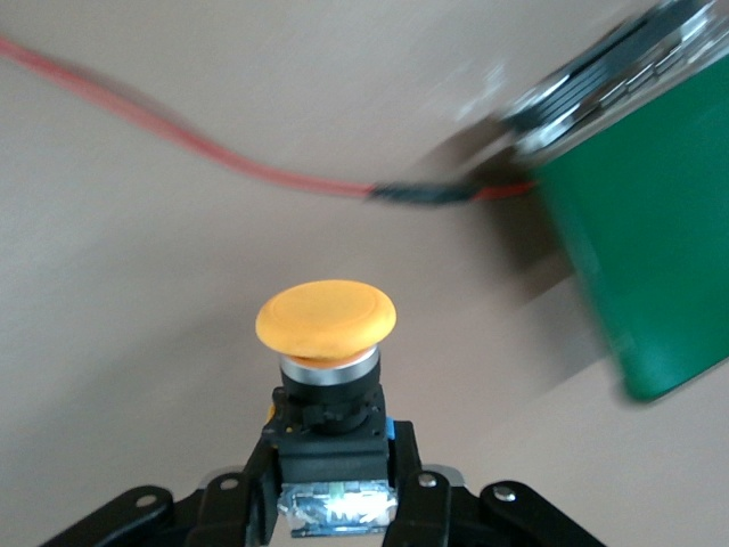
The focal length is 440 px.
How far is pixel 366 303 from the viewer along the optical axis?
0.426 ft

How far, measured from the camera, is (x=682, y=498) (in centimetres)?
37.1

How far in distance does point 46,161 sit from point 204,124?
7.8 cm

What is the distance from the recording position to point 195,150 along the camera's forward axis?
0.734 feet

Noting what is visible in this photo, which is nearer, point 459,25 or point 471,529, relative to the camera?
point 471,529

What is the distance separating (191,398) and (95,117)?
16.1cm

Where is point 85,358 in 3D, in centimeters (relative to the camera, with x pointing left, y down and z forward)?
(15.8, 4.5, 24.5)

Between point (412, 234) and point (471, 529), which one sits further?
point (412, 234)

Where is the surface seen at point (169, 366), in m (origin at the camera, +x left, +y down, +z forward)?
(0.116, 0.051, 0.255)

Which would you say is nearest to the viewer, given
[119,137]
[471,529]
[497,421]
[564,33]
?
[471,529]

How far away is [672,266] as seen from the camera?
0.213 meters

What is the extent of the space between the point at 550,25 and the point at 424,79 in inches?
2.98

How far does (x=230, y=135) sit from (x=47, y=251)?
11.2 cm

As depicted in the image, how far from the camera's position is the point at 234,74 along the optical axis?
0.217m

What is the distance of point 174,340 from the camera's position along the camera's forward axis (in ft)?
0.824

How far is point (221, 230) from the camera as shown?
238 mm

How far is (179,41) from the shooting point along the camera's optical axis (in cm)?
20.8

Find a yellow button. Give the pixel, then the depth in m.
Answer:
(327,376), 0.122 m
